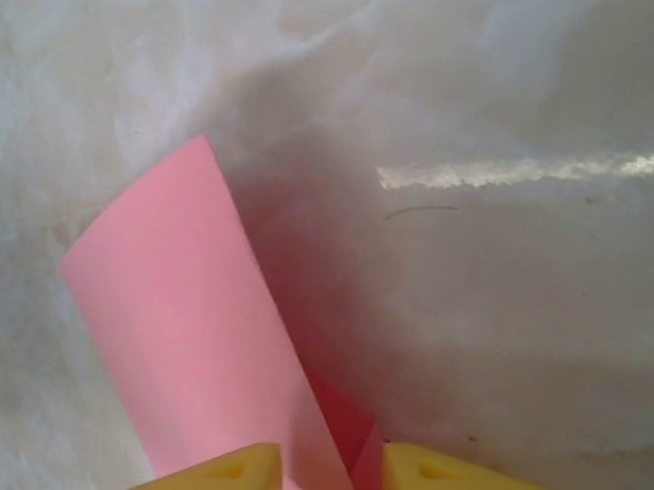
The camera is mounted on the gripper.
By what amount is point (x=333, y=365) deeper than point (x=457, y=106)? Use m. 0.025 meters.
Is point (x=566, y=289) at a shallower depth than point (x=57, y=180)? Yes.
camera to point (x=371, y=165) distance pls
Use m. 0.096 meters.
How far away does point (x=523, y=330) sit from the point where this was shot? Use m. 0.084 meters.
